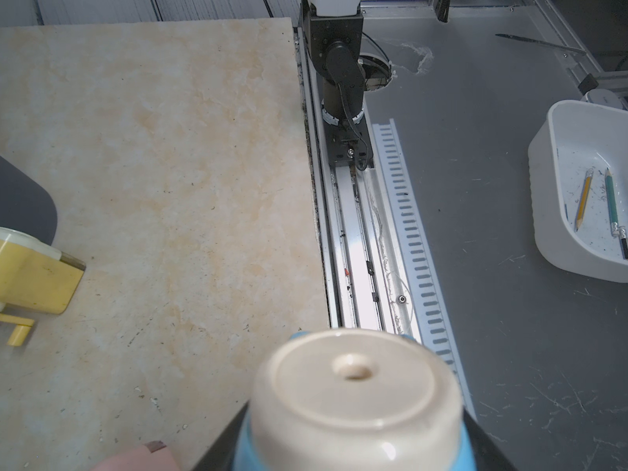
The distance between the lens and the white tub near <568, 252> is 28.2 cm.
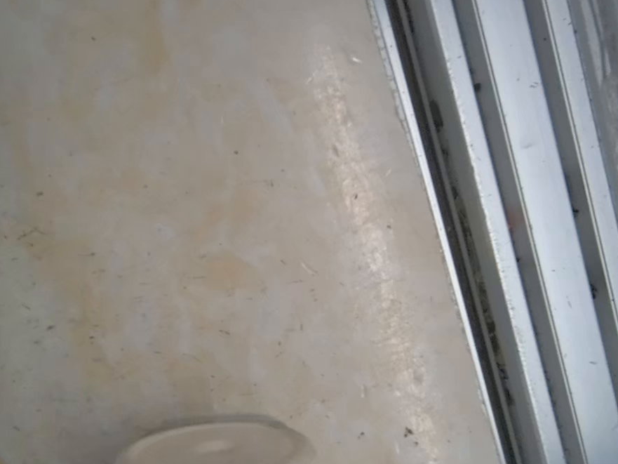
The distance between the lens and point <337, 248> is 18.0 cm.
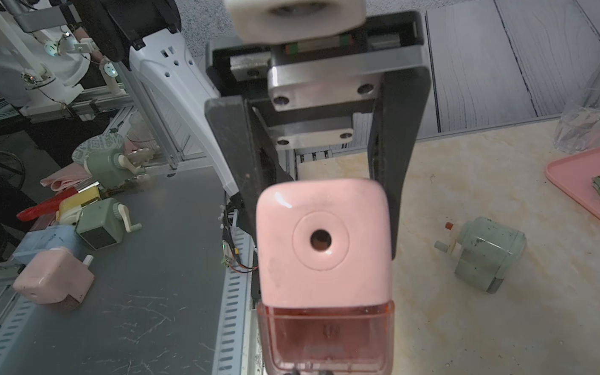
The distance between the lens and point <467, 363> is 32.2 cm.
